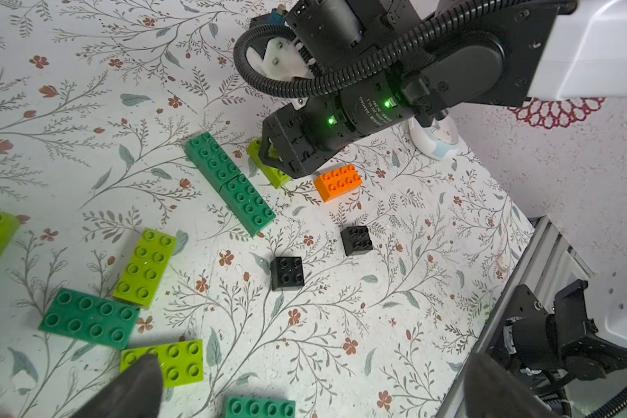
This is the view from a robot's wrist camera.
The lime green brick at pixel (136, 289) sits 286 mm from the camera.
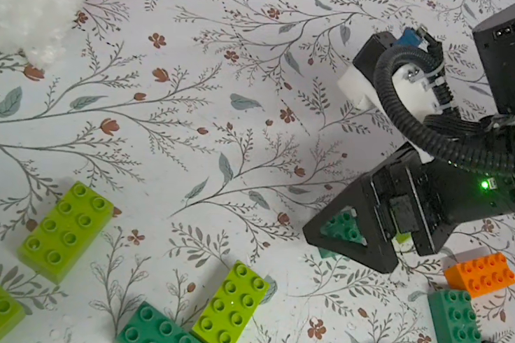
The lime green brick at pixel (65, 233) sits 324 mm from the camera.
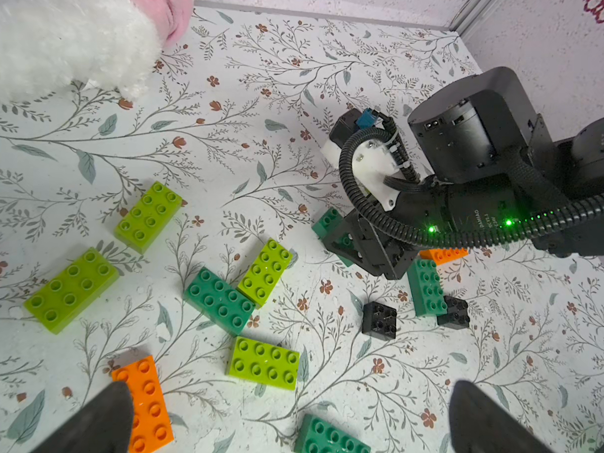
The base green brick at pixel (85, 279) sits 284 mm from the camera.
